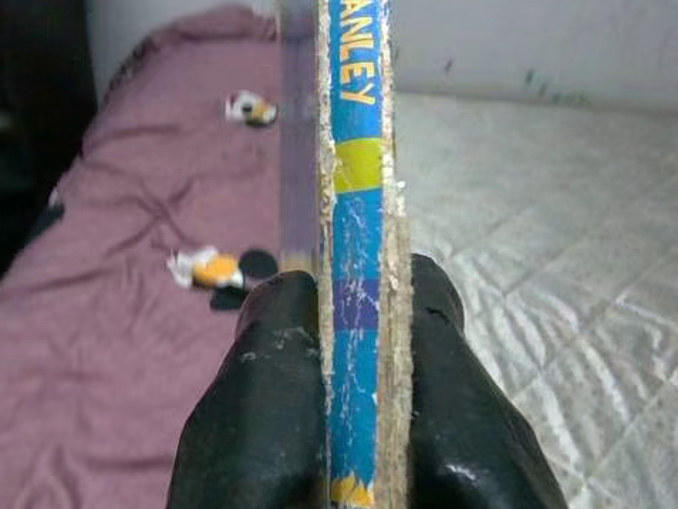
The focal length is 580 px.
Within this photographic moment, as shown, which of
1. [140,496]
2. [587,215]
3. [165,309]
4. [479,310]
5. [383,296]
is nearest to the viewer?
[383,296]

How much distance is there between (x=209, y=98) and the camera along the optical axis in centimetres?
99.0

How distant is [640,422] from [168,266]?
1.697ft

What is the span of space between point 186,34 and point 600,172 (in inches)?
31.95

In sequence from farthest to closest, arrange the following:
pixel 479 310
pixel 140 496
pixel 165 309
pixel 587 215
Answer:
pixel 587 215 > pixel 479 310 > pixel 165 309 > pixel 140 496

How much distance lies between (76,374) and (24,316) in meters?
0.11

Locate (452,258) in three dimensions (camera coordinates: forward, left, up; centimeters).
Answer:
(77.0, -14.8, -0.5)

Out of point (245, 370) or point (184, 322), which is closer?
point (245, 370)

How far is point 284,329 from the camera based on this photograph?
0.07 m

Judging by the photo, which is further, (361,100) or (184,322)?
(184,322)

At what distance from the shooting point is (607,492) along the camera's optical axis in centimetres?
49.9

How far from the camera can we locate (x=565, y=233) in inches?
33.66

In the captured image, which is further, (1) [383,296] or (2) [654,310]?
(2) [654,310]

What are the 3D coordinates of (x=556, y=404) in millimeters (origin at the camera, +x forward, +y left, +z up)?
(577, -213, -148)

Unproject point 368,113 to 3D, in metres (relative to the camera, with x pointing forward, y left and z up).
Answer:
(0.073, -0.004, 0.018)

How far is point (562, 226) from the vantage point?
87.0 centimetres

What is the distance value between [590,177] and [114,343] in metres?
0.83

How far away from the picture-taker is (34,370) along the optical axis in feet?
1.69

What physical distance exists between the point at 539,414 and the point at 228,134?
2.063 feet

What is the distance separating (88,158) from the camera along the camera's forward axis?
2.796 ft

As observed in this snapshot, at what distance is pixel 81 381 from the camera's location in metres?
0.51

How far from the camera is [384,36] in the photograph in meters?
0.08

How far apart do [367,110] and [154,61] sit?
1108 mm
